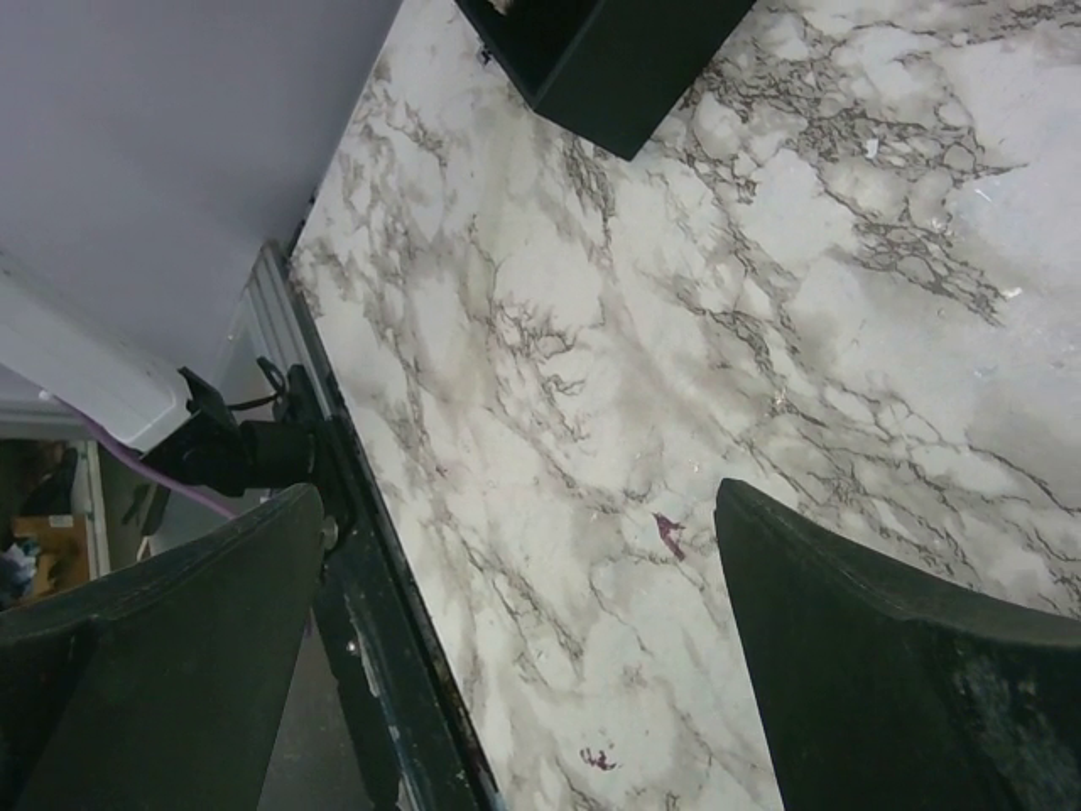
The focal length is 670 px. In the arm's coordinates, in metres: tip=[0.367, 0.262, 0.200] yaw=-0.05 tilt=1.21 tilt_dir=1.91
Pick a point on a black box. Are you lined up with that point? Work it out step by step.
Black box: pixel (602, 66)
Spot straight below the gripper: (842, 507)
Gap right in the image: about -0.071 m
Gap up in the image: about 0.212 m
Image right, in the arm's axes = (cos(yaw), sin(yaw)) = (cos(-0.05), sin(-0.05)) = (0.999, -0.050)
Image up, in the arm's axes = (-sin(yaw), cos(yaw)) = (0.050, 0.999)
Move = gap right * image right + gap up * image up = -0.071 * (0.999, -0.050) + 0.212 * (0.050, 0.999) = (-0.060, 0.215) m
Target = tip + move = (0.367, 0.262) + (-0.060, 0.215) = (0.307, 0.477) m
Length of the move = sqrt((-0.060)^2 + 0.215^2) = 0.223 m
Lined up (within 0.02 m)? 0.223 >= 0.02, so no
